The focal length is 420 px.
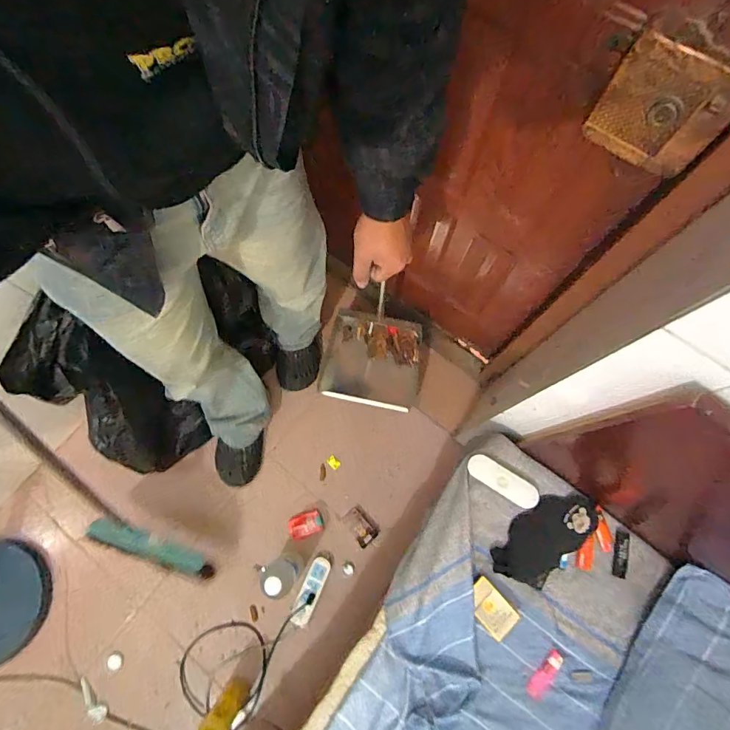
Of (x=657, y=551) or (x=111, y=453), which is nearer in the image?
(x=657, y=551)

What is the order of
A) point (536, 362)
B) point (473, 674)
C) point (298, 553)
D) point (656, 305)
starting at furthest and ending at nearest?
point (298, 553)
point (536, 362)
point (473, 674)
point (656, 305)

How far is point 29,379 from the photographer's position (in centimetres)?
77.9

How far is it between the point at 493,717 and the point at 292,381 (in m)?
0.813

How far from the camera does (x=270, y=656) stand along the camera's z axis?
3.388 ft

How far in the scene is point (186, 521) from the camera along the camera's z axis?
112.7cm

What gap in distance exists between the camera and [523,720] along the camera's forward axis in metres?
0.672

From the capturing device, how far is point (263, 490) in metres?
1.174

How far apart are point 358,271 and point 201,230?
0.213 meters

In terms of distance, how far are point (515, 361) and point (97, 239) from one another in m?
0.892

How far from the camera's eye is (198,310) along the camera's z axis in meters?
0.721

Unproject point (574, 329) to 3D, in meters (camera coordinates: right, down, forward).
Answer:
(0.407, -0.071, 0.816)

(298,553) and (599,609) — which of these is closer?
(599,609)

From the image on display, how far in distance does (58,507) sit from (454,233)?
120.5cm

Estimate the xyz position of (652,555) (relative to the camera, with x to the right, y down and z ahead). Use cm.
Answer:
(49.3, 32.6, 72.4)

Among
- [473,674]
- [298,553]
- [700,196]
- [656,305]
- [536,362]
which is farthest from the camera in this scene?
[298,553]

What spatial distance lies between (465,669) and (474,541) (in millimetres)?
192

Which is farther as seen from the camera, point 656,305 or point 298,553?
point 298,553

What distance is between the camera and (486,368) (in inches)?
47.28

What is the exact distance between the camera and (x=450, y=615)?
0.689 m

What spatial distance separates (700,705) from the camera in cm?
62.5

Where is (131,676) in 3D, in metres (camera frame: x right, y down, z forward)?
(-0.557, 0.741, 1.017)

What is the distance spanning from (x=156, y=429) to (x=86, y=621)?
0.511 m
